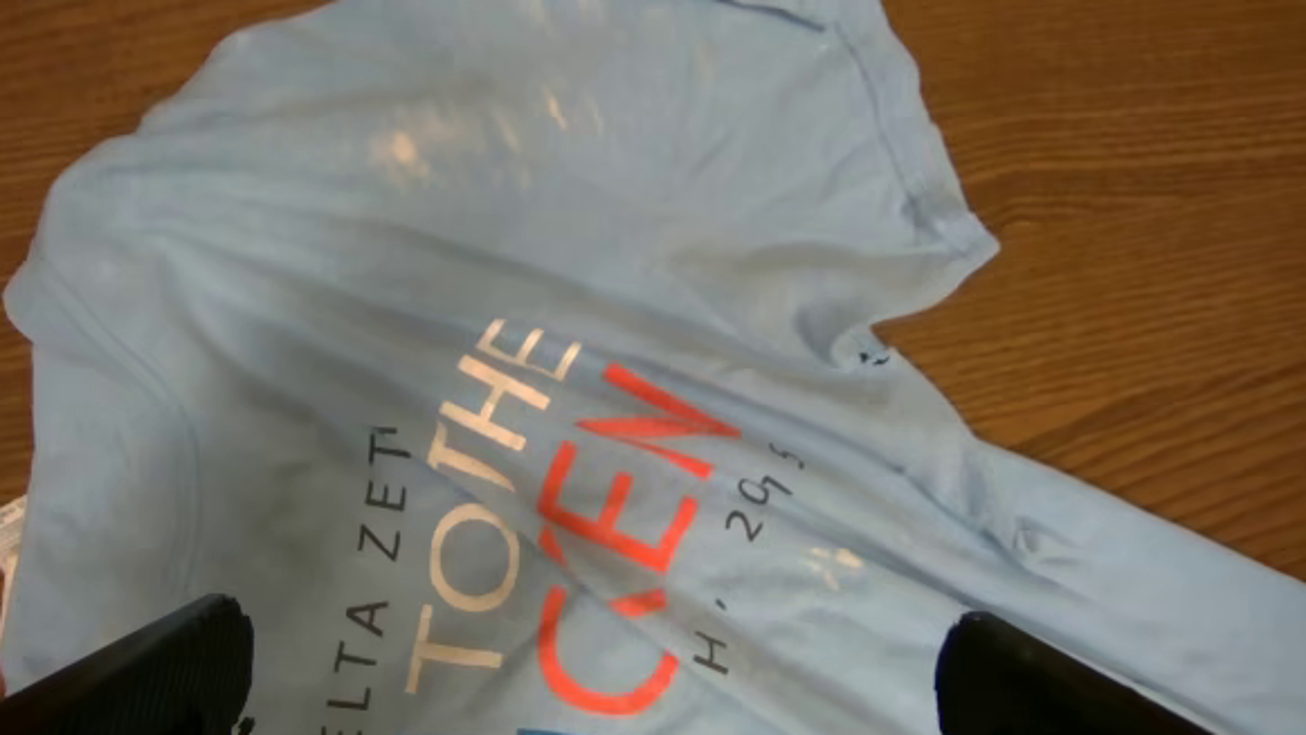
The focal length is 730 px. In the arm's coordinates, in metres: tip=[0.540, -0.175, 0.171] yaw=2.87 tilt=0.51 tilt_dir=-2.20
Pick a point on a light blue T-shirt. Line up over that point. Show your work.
Light blue T-shirt: pixel (479, 403)
Where the gripper would land: (502, 482)
Error right in the picture ≈ -0.009 m
Error up in the picture ≈ 0.028 m
Picture right, in the arm's axes = (cos(yaw), sin(yaw)) = (cos(2.87), sin(2.87)) = (-0.963, 0.268)
Picture up, in the arm's axes = (-sin(yaw), cos(yaw)) = (-0.268, -0.963)
Move = error right * picture right + error up * picture up = -0.009 * (-0.963, 0.268) + 0.028 * (-0.268, -0.963) = (0.001, -0.029) m
New position = tip + move = (0.540, -0.175) + (0.001, -0.029) = (0.541, -0.204) m
Distance to move = sqrt(0.001^2 + (-0.029)^2) = 0.029 m
Lined up already (within 0.02 m)? 0.029 >= 0.02, so no
